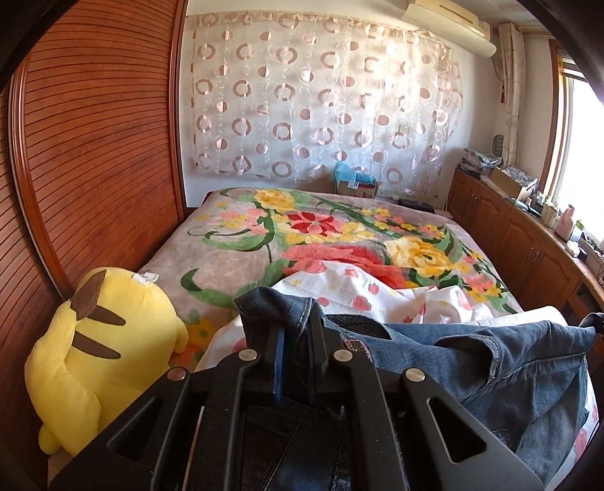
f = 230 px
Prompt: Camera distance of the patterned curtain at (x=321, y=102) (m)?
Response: Roughly 1.4 meters

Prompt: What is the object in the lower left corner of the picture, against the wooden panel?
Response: A yellow plush toy

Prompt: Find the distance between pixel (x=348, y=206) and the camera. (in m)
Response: Roughly 1.1 meters

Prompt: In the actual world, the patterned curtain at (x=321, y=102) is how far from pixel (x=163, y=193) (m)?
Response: Roughly 1.3 meters

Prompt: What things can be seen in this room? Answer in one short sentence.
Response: There is a bed with a floral blanket, denim clothing, a yellow plush toy, a curtain with circles, an air conditioner, wooden cabinets and a window.

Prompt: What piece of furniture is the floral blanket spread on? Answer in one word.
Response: Bed

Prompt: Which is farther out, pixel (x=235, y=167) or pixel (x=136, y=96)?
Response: Pixel (x=235, y=167)

